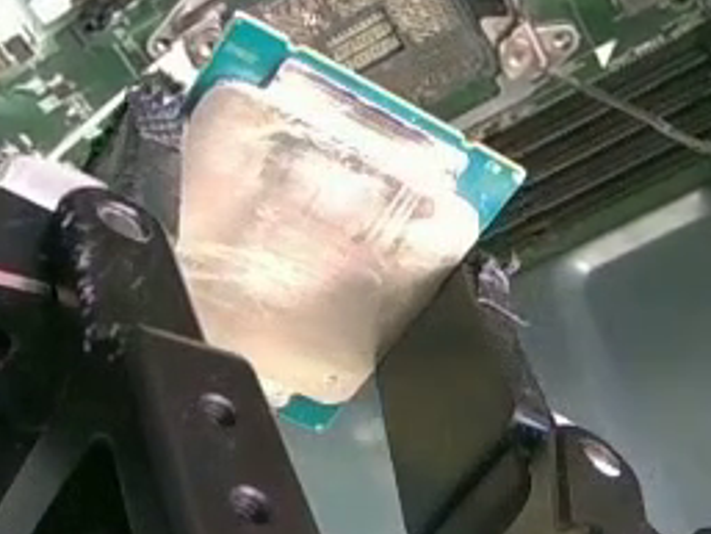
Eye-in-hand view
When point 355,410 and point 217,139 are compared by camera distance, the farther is point 355,410.
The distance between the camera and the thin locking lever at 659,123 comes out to 0.32 m.
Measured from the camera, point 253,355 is 0.16 m away.
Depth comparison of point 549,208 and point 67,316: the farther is point 549,208.
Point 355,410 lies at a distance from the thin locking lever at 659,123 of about 0.12 m.
